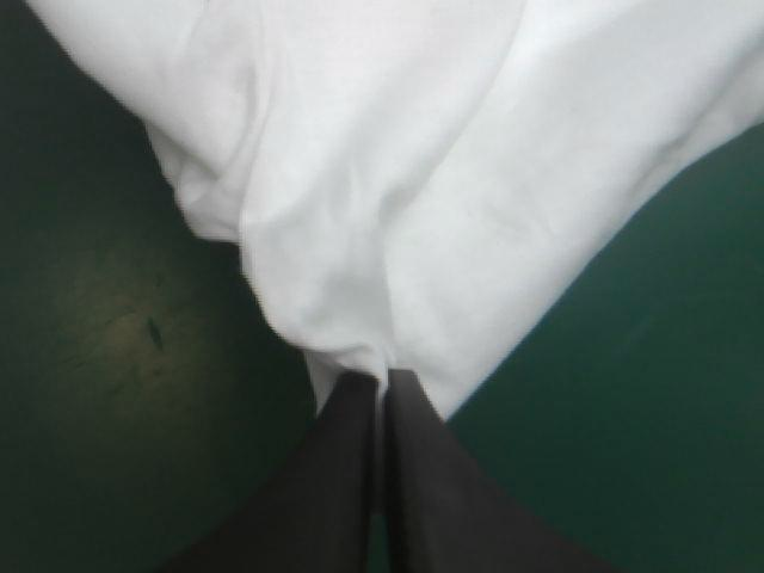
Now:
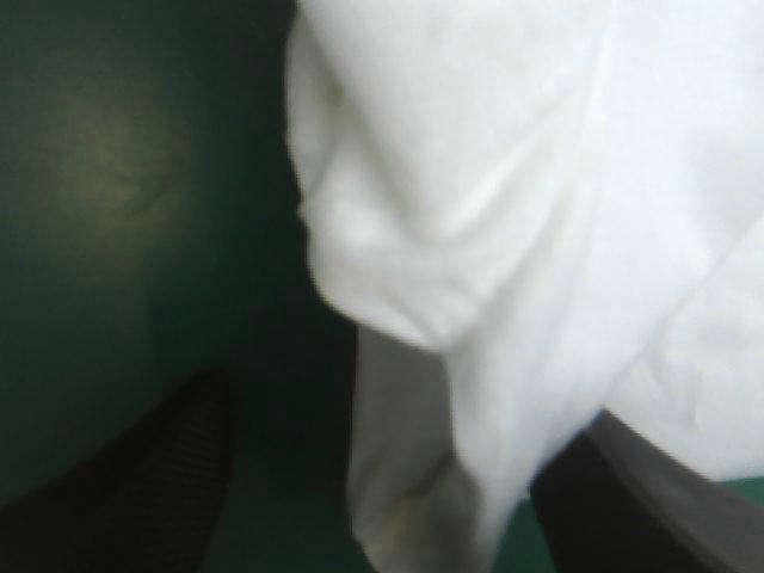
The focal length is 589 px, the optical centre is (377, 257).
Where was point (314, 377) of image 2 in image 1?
[246, 324]
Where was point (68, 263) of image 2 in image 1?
[64, 305]
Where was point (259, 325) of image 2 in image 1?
[197, 301]
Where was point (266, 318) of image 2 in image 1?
[199, 294]
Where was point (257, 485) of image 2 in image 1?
[240, 416]
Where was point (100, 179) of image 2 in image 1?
[66, 244]
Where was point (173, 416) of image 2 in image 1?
on the gripper
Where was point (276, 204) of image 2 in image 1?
[176, 218]
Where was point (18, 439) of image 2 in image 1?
[72, 442]
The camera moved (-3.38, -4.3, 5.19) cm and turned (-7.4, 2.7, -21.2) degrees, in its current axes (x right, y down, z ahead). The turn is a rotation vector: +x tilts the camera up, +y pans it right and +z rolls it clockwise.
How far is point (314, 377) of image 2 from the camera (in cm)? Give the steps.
Match in image 1: (246, 324)
Lens distortion: small
Corrected for the turn = (246, 324) rotated by (7.4, -2.7, 21.2) degrees = (216, 192)
Parallax in y = 192 − 377 = -185 px
Pixels from centre = 192 − 257 = -65 px
Depth = (focal length × move down − pixels from centre × move ahead) / parallax = (589 × (-4.3) − (-65) × 5.19) / (-185) = (-2532.7 − (-337.35)) / (-185) = -2195.35 / (-185) = 11.9 cm
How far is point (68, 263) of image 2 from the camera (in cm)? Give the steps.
Match in image 1: (64, 305)
Lens distortion: small
Corrected for the turn = (64, 305) rotated by (7.4, -2.7, 21.2) degrees = (43, 105)
Parallax in y = 105 − 263 = -158 px
Pixels from centre = 105 − 257 = -152 px
Depth = (focal length × move down − pixels from centre × move ahead) / parallax = (589 × (-4.3) − (-152) × 5.19) / (-158) = (-2532.7 − (-788.88)) / (-158) = -1743.82 / (-158) = 11.0 cm
